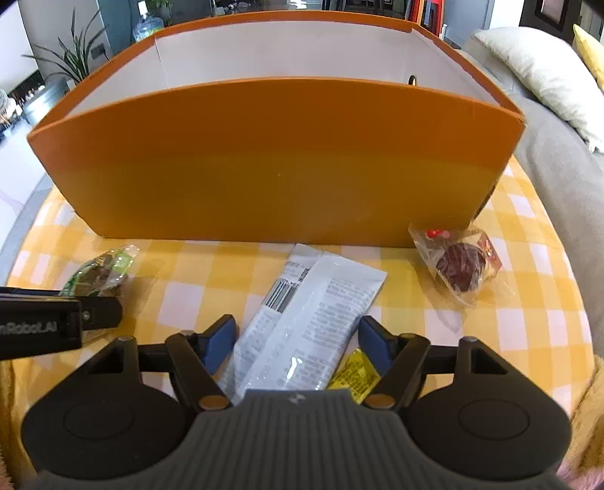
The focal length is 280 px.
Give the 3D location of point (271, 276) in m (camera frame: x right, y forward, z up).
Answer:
(-0.018, 0.179, -0.014)

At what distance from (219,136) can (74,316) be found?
0.336ft

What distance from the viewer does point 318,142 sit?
0.395 feet

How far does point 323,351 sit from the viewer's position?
127mm

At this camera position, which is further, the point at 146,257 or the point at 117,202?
the point at 146,257

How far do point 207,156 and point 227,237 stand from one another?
69 mm

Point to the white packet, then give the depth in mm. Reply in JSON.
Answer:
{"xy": [306, 324], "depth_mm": 135}

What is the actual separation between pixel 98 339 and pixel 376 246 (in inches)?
8.00

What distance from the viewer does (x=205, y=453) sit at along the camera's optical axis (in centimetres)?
3.9

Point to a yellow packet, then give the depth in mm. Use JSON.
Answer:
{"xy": [353, 373], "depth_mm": 123}

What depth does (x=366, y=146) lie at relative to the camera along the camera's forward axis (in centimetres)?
12.0

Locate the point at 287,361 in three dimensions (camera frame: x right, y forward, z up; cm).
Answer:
(-0.5, 12.6, -5.0)

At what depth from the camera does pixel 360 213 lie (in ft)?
0.524

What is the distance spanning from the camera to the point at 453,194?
0.460 feet

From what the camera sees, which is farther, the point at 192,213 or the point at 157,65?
the point at 157,65

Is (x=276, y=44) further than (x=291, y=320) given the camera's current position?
Yes

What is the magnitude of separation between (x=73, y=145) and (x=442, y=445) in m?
0.200

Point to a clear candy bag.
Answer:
[461, 264]

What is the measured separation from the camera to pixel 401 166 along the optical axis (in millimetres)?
128

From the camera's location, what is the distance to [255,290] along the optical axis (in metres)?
0.173
